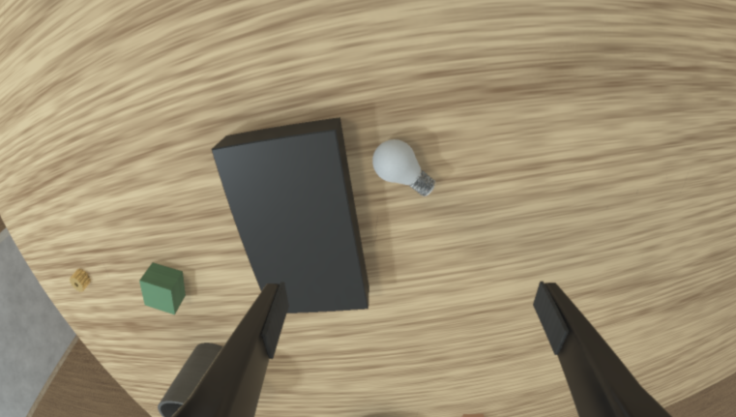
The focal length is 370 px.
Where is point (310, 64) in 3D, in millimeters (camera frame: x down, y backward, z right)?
(-89, -214, -36)

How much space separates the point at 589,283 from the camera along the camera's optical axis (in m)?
0.30

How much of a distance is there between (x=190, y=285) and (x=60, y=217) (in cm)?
15.9

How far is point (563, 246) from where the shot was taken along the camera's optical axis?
10.87 inches

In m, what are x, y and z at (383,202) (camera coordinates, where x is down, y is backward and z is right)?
(-0.004, -0.261, 0.011)

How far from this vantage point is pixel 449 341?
334mm

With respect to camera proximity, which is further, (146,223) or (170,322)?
(170,322)

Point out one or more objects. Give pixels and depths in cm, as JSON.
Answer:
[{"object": "gear", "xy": [79, 280], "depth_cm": 30.1}, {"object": "block", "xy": [162, 287], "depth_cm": 27.8}, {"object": "bulb", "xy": [401, 166], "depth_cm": 21.9}, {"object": "box", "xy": [297, 213], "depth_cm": 23.5}]

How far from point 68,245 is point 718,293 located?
0.77m

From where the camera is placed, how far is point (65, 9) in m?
0.18

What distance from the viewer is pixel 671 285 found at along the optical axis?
0.30 m

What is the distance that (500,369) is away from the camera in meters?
0.36

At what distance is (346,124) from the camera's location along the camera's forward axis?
23.3cm

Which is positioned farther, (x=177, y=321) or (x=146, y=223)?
(x=177, y=321)

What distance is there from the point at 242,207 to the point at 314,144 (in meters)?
0.07

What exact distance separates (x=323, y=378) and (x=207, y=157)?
26.4cm

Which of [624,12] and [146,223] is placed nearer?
[624,12]

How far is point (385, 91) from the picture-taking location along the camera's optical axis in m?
0.22
